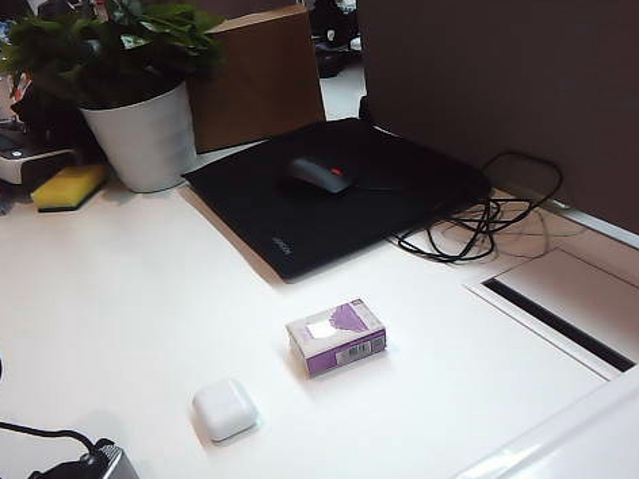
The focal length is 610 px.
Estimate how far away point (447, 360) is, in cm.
51.6
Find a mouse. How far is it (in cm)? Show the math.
Location: (307, 171)
Edges: (287, 165), (352, 184)
Apparent size = sqrt((352 - 287)^2 + (184 - 165)^2) = 68 px
Real size ≈ 8.8 cm
Depth = focal length * real size / apparent size = 610 * 8.8 / 68 = 78.9 cm
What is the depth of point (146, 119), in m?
0.867
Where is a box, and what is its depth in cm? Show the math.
Location: (340, 336)
Edges: (292, 352), (379, 321)
Apparent size = sqrt((379 - 292)^2 + (352 - 321)^2) = 92 px
Real size ≈ 8.0 cm
Depth = focal length * real size / apparent size = 610 * 8.0 / 92 = 53.0 cm
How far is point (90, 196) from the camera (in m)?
0.969
